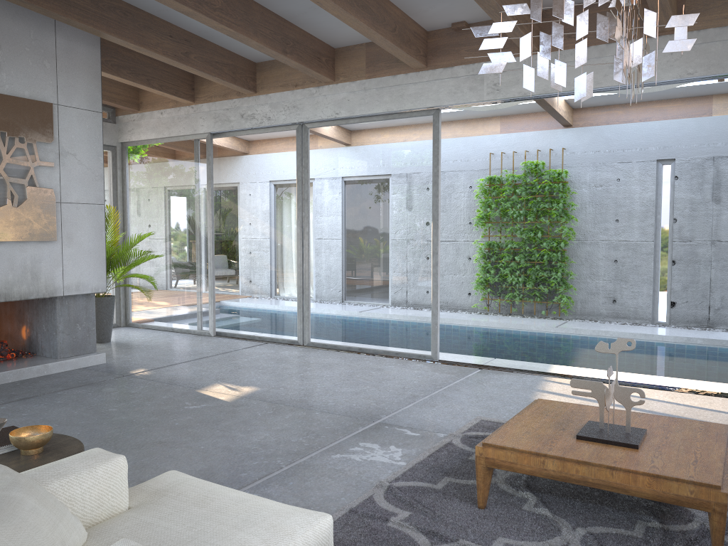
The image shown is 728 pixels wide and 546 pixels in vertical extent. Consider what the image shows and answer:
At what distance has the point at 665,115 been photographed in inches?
370

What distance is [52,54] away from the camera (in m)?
6.20

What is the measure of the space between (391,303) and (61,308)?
3502mm

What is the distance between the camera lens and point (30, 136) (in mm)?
6001

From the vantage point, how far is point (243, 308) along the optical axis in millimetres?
8375

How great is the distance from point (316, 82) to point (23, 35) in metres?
3.00

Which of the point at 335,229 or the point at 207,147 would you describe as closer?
the point at 335,229

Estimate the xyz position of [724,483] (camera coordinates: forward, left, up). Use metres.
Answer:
(2.72, -1.56, -0.91)

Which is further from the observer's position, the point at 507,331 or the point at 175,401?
the point at 507,331

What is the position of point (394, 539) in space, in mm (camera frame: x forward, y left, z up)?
(2891, -142, -1221)

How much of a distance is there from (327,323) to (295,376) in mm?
1539

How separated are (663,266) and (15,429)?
9.00m

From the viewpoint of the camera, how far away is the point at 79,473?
241 cm

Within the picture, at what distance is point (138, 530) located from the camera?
7.65 ft

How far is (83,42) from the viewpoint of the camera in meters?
6.48

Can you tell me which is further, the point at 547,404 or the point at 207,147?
the point at 207,147

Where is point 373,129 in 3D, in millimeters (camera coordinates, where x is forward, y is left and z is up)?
(7183, -109, 1632)

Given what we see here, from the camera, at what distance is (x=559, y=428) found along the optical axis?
3429 millimetres

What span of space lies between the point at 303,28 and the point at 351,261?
8.58 feet

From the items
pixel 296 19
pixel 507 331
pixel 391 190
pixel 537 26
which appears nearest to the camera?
pixel 537 26

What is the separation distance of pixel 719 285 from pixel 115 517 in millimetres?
9022

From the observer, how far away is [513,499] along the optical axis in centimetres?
332

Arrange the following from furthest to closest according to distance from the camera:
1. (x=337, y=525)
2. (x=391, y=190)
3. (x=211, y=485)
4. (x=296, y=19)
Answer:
1. (x=391, y=190)
2. (x=296, y=19)
3. (x=337, y=525)
4. (x=211, y=485)
